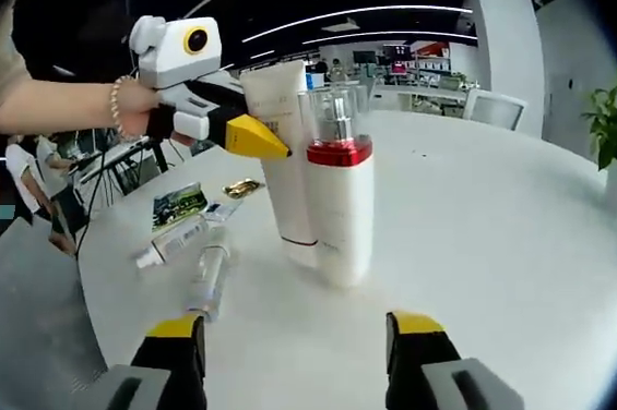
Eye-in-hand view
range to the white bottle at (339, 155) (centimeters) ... 13.1
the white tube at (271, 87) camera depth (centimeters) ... 14.7
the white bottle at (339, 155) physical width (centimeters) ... 4.7
